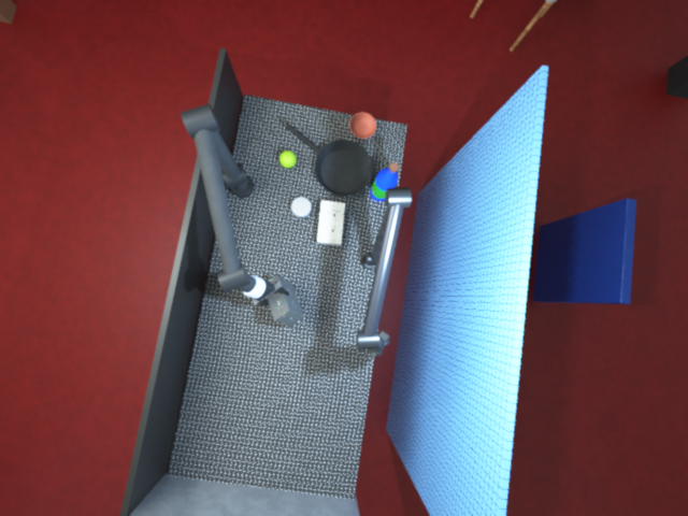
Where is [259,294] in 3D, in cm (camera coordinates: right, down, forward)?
(-27.8, 11.8, 117.8)

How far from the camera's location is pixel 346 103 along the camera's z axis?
8.159 feet

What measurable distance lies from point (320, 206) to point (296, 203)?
0.103 metres

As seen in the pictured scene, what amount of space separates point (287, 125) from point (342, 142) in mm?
231

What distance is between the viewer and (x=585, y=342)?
2.427m

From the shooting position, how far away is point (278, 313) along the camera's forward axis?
1255mm

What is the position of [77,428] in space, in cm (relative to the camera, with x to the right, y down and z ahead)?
(-159.0, 101.8, 214.1)

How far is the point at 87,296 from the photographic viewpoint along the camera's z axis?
2226 millimetres

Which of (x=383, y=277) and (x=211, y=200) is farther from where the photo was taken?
(x=211, y=200)

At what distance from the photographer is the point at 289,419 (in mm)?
1382

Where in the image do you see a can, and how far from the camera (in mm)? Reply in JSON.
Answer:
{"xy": [301, 208], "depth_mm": 1440}

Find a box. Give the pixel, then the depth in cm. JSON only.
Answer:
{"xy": [330, 223], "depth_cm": 141.9}

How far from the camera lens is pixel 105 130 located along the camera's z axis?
2.345 meters

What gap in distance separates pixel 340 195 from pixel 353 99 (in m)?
1.349

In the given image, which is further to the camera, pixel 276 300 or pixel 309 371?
pixel 309 371

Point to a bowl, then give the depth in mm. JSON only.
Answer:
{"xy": [362, 125], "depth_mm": 1529}

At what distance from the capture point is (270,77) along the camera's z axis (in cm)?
246.7

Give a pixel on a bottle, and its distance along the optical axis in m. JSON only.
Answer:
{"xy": [384, 182], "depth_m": 1.296}

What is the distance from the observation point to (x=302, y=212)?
1.438 m

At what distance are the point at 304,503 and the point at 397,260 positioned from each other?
4.882 feet

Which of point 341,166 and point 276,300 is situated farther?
point 341,166
